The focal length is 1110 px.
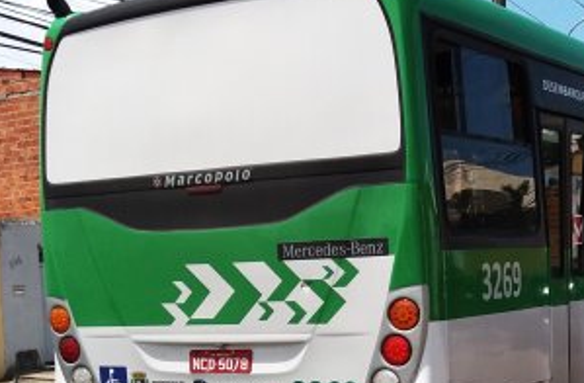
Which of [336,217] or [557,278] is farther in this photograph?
[557,278]

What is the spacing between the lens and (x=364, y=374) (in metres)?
5.87

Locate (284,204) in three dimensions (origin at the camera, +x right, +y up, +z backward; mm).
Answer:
(-41, -71, -6191)

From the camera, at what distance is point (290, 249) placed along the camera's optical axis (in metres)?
6.15

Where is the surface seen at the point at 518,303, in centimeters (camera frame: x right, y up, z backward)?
(136, -67, -655)

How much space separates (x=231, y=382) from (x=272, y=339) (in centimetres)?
36

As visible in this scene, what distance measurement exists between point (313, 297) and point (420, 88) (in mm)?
1274

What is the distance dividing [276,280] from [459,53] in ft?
5.48

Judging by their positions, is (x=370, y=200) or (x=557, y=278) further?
(x=557, y=278)

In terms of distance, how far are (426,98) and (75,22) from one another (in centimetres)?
251

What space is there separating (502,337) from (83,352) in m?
2.57

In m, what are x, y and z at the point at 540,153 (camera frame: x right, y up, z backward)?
(1.59, 0.25, -7.01)

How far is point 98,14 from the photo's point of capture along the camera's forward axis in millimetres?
7091

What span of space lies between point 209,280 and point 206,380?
57 cm

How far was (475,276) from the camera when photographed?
612 centimetres

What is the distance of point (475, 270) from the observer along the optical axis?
241 inches

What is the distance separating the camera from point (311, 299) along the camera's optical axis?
19.9ft

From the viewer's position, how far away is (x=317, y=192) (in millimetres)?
6094

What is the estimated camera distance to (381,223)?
587 cm

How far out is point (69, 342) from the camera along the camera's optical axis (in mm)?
7007
